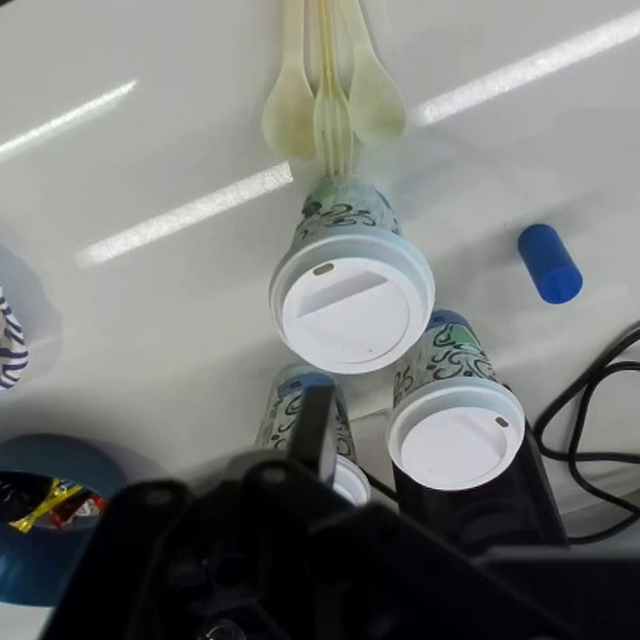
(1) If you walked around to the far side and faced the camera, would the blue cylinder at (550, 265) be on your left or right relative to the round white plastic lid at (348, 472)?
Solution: left
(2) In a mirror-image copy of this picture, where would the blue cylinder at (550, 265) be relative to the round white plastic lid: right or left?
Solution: left
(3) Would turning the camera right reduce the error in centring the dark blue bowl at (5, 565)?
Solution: no
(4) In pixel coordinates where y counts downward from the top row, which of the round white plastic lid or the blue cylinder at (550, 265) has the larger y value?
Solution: the round white plastic lid
